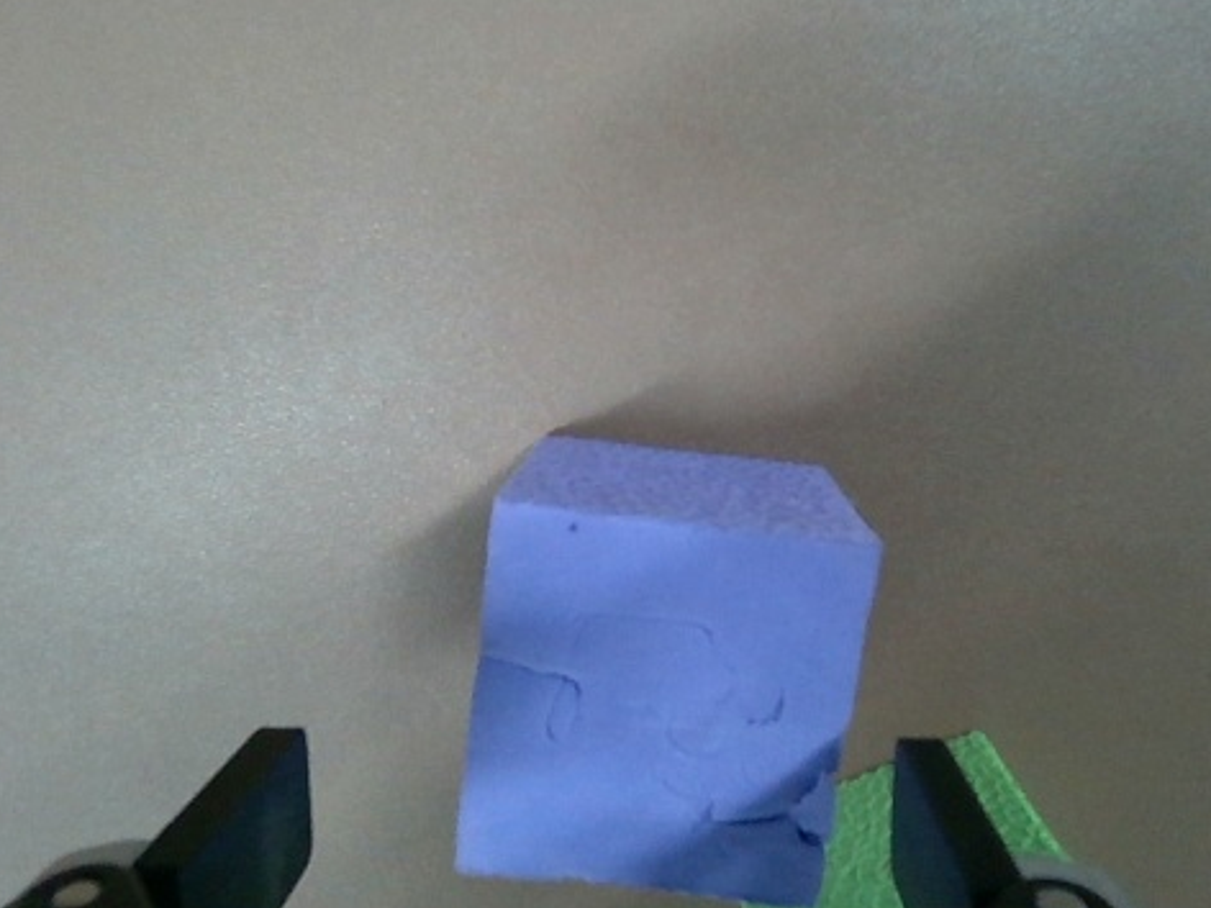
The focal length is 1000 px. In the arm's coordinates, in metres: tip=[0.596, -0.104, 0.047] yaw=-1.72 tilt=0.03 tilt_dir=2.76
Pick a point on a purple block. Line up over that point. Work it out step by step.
Purple block: at (676, 596)
Going straight down, the gripper lands at: (602, 789)
Offset right in the image ≈ 0.013 m
Offset up in the image ≈ 0.035 m
Image right, in the arm's axes = (cos(yaw), sin(yaw)) = (cos(-1.72), sin(-1.72)) = (-0.149, -0.989)
Image up, in the arm's axes = (-sin(yaw), cos(yaw)) = (0.989, -0.149)
Move = offset right · image right + offset up · image up = 0.013 · (-0.149, -0.989) + 0.035 · (0.989, -0.149) = (0.033, -0.018) m
Goal = tip + move = (0.596, -0.104) + (0.033, -0.018) = (0.629, -0.122) m
Length of the move = √(0.033² + (-0.018)²) = 0.038 m
Lined up before the move (within 0.02 m)? 0.038 ≥ 0.02, so no
